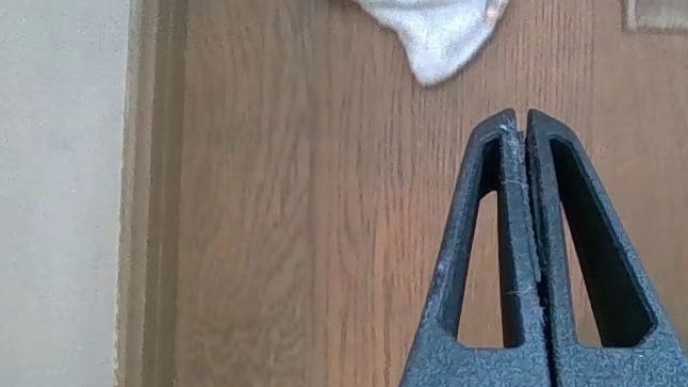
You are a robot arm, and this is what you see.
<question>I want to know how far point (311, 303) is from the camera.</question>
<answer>approx. 645 millimetres</answer>
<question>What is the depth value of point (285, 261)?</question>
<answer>approx. 647 millimetres</answer>
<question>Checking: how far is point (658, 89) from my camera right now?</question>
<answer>approx. 595 millimetres</answer>
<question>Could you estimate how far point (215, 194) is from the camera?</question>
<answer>approx. 654 millimetres</answer>
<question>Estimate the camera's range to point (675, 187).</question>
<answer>approx. 594 millimetres</answer>
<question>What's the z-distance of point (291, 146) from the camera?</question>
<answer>approx. 645 millimetres</answer>
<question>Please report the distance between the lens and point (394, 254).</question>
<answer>approx. 635 millimetres</answer>
